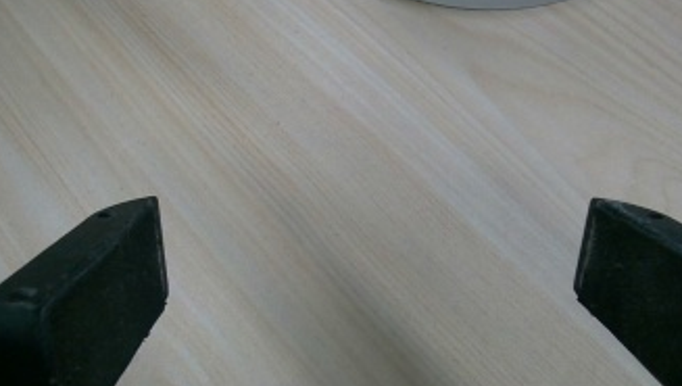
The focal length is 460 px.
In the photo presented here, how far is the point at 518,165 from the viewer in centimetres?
18.4

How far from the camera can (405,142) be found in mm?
188

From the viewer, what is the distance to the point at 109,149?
0.623ft

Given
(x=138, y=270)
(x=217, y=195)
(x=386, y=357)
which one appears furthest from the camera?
(x=217, y=195)

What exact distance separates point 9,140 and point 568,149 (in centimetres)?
23.7

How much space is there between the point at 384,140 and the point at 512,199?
5.5 centimetres

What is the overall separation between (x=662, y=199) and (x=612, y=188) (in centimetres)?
1.9

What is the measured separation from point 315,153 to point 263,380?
89 millimetres

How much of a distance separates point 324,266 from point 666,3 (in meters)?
0.195

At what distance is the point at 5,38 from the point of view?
209 millimetres

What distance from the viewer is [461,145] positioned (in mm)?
187

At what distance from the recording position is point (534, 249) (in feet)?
0.568

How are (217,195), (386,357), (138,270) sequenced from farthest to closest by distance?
1. (217,195)
2. (386,357)
3. (138,270)

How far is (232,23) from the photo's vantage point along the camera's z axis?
209 mm

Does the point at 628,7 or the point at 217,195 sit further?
the point at 628,7

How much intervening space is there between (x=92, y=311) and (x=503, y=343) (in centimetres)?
14.0

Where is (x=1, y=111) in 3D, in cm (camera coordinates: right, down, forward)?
(-15.2, -3.6, 19.7)

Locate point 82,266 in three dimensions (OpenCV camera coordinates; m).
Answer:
(-0.038, 0.011, 0.066)

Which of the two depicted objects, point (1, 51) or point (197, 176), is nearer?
point (197, 176)

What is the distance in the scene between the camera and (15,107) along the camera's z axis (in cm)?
19.7

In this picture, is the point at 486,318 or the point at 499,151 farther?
the point at 499,151

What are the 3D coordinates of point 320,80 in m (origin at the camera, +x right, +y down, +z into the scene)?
(-0.009, -0.049, 0.198)

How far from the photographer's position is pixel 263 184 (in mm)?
183
